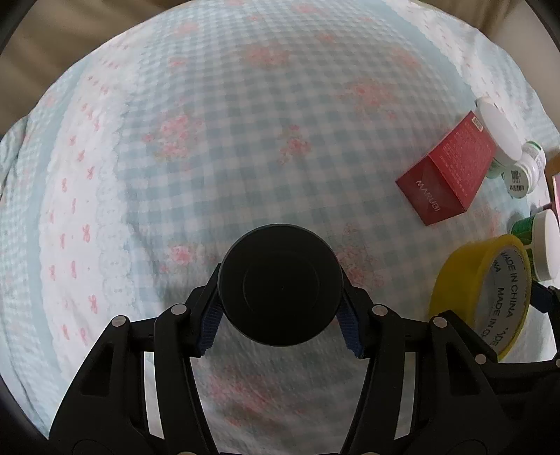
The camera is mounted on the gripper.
Looking at the checked bedspread @ (245, 123) and the small black-lidded jar @ (280, 284), the camera sits closer to the small black-lidded jar.
The range from the camera to the point at (133, 324) is 0.063 m.
The distance between the lens and the point at (238, 346) is 0.098 m.
The distance from the camera to the point at (186, 56) comes out to 0.162 m.
